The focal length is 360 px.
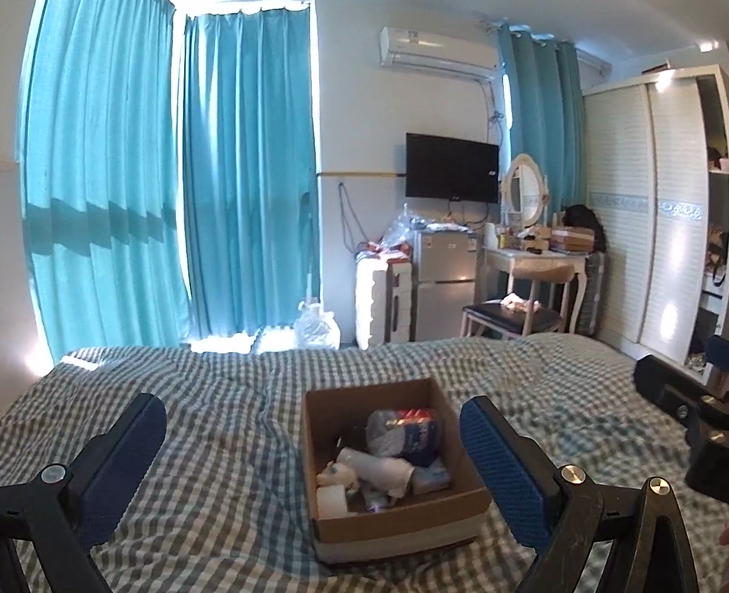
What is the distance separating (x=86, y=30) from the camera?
0.737 metres

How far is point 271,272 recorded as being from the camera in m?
2.429

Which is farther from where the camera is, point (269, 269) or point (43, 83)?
point (269, 269)

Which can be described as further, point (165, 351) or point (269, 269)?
point (269, 269)

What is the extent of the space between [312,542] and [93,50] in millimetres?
1607

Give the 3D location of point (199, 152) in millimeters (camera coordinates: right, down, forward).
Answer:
(-1062, -960, 2080)

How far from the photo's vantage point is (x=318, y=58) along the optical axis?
206.2 cm

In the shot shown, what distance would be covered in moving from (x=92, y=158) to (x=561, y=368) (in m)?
1.595

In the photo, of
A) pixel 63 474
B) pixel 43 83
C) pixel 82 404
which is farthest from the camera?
pixel 43 83

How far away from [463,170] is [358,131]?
77.3 cm

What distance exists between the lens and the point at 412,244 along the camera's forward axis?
7.158 feet

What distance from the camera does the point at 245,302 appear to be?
7.969 feet

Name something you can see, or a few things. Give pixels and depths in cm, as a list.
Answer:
- green-and-white checked bed (220, 568): 23.6 cm
- open cardboard box (443, 525): 30.7 cm
- white tube (376, 469): 41.1 cm

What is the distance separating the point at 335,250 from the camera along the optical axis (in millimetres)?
2412

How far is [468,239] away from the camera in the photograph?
217.3cm

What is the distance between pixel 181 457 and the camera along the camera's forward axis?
1.241 ft

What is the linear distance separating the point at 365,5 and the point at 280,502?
2.849 metres

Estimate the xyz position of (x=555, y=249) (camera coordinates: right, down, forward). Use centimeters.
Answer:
(140.7, -33.0, 236.9)
